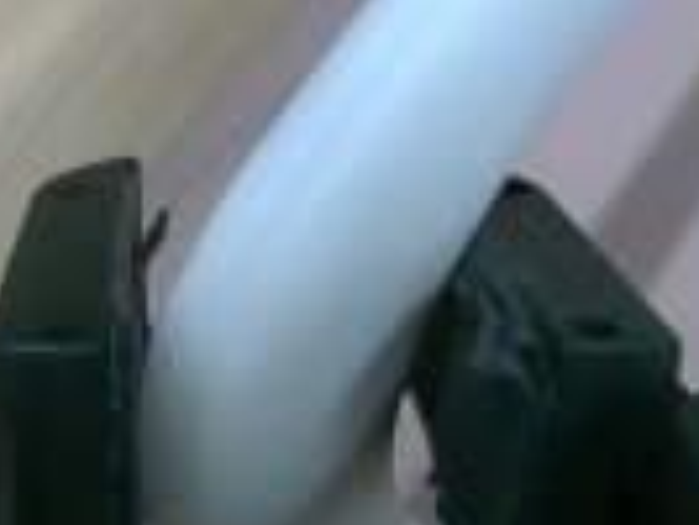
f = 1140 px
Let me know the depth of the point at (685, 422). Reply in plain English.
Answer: About 8.2 centimetres.
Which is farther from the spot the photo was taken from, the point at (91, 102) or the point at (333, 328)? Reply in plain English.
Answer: The more distant is the point at (91, 102).
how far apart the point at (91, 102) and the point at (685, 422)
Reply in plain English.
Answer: roughly 28.3 centimetres
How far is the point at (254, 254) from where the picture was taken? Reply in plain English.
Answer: 9.5 centimetres, roughly.
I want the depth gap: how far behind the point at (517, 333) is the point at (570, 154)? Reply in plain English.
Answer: Just about 13.6 centimetres.
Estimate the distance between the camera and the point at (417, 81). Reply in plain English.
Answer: About 9.5 centimetres from the camera.
